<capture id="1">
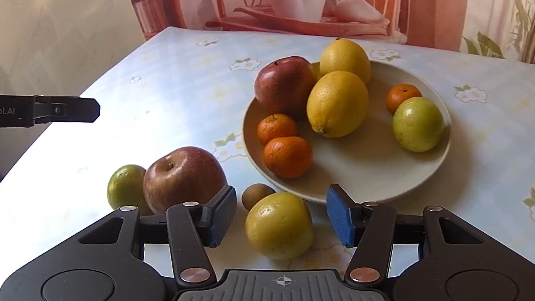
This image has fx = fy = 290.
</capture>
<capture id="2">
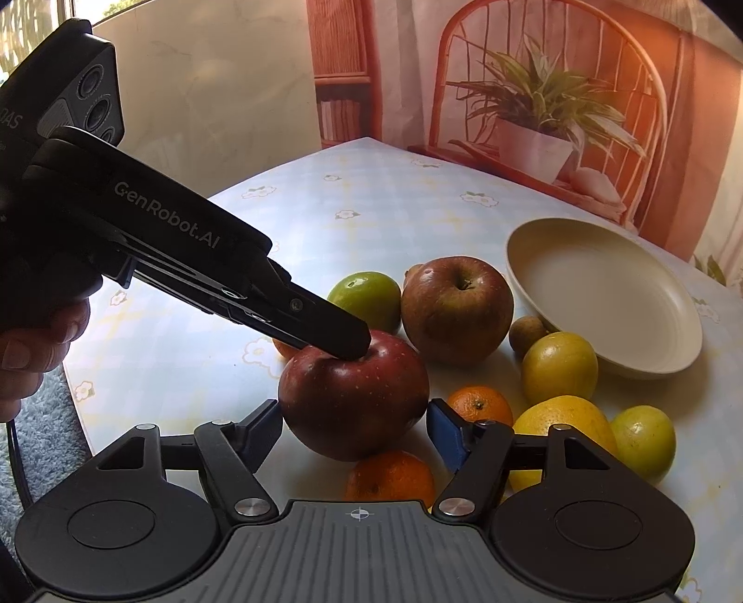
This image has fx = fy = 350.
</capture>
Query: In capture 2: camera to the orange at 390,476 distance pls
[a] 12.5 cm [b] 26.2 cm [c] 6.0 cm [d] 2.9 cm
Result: [a]
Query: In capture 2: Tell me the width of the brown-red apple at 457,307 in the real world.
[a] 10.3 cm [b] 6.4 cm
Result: [b]
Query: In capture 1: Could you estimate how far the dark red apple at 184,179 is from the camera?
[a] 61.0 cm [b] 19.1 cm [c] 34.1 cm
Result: [b]
